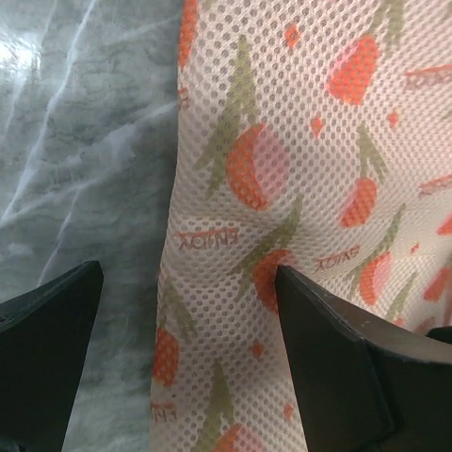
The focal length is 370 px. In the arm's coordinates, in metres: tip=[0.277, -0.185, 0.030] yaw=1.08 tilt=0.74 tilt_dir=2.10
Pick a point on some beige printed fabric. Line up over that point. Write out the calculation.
Beige printed fabric: at (342, 132)
Going straight down, the gripper lands at: (187, 272)
Error right in the image ≈ 0.052 m
Error up in the image ≈ 0.056 m
Image right, in the arm's axes = (cos(yaw), sin(yaw)) = (cos(1.08), sin(1.08)) = (0.471, 0.882)
Image up, in the arm's axes = (-sin(yaw), cos(yaw)) = (-0.882, 0.471)
Move = error right × image right + error up × image up = 0.052 × (0.471, 0.882) + 0.056 × (-0.882, 0.471) = (-0.025, 0.072) m
Goal = tip + move = (0.277, -0.185) + (-0.025, 0.072) = (0.252, -0.113) m
Distance to move = √((-0.025)² + 0.072²) = 0.076 m
Lined up already (within 0.02 m)? 0.076 ≥ 0.02, so no
